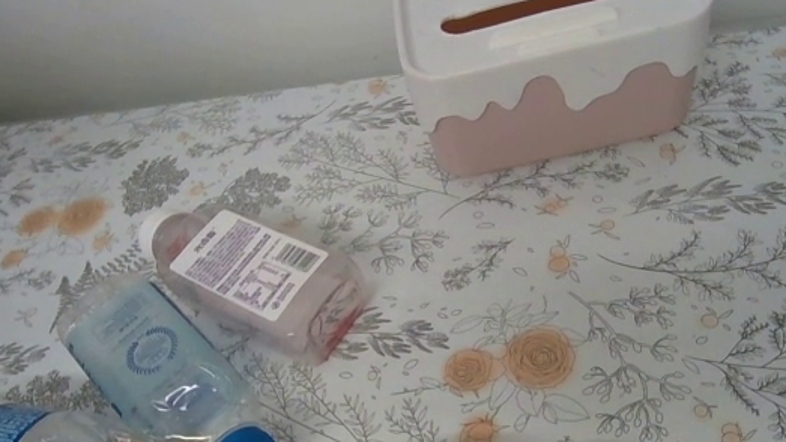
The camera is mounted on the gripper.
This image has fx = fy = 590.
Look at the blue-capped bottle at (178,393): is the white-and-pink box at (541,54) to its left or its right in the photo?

Right

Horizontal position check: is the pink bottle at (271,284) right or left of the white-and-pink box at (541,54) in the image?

Left

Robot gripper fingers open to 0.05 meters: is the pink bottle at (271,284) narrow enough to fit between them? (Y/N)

N

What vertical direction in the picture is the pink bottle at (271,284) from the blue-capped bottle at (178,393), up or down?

Up

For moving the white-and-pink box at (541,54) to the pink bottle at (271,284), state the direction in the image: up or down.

Down

